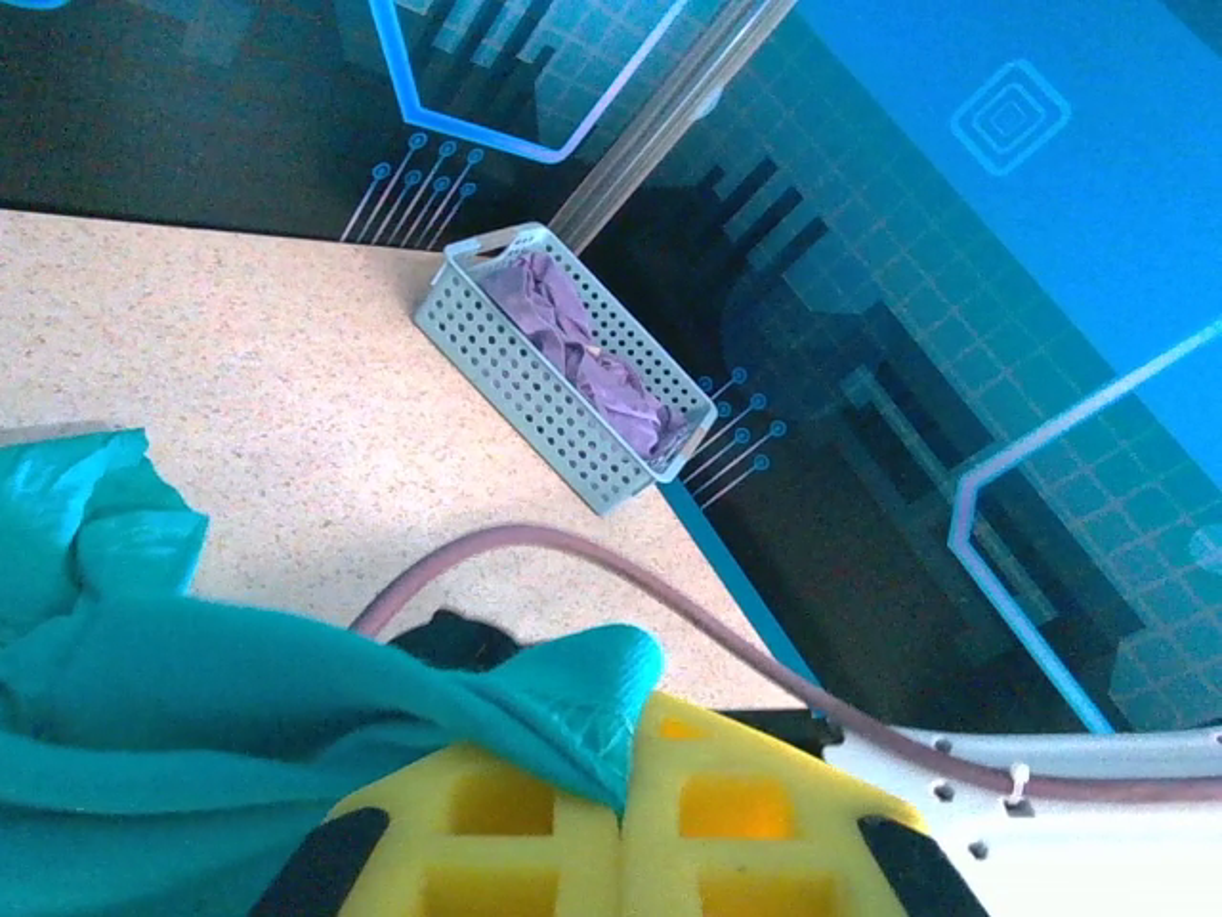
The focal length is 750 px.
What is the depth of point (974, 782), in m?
0.237
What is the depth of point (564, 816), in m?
0.063
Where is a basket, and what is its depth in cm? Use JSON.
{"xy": [461, 319], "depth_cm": 68.4}
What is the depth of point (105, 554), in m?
0.396
